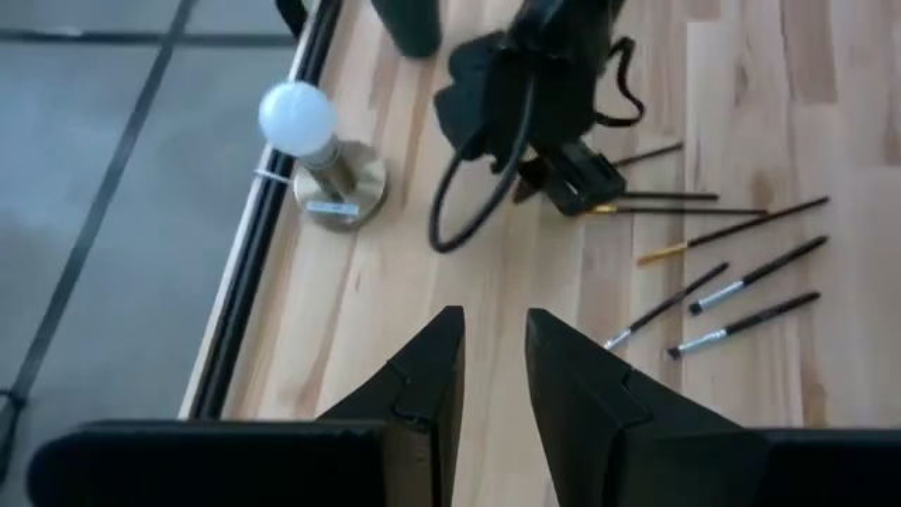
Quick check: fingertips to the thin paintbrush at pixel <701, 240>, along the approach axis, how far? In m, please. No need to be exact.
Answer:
About 0.29 m
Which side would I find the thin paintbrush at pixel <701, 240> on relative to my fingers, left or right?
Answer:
Right
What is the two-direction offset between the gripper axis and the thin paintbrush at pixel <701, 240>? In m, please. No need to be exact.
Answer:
Right by 0.21 m / down by 0.07 m
